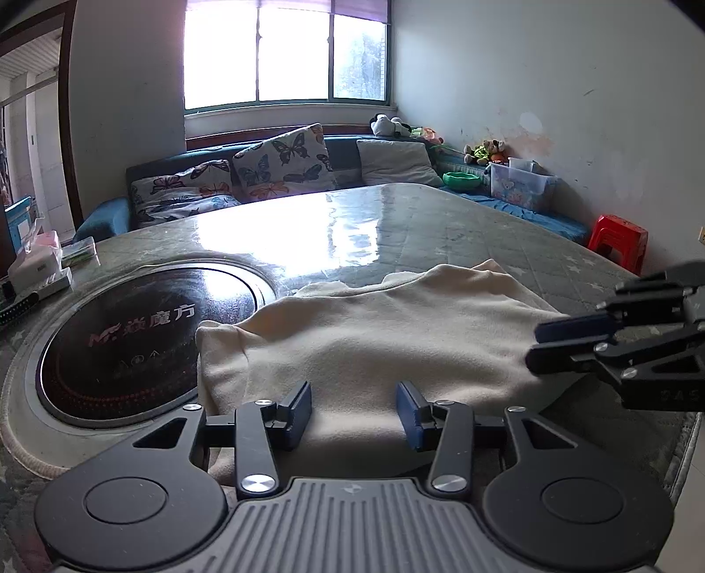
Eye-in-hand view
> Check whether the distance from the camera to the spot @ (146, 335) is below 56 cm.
Yes
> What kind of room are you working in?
It looks like a living room, with a blue sofa under a bright window.
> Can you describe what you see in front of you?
A cream cloth lies in front of my black gripper on a table with a dark glossy panel, with a sofa, cushions, soft toys and a red stool in the background.
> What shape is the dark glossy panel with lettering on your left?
Round, like a disc
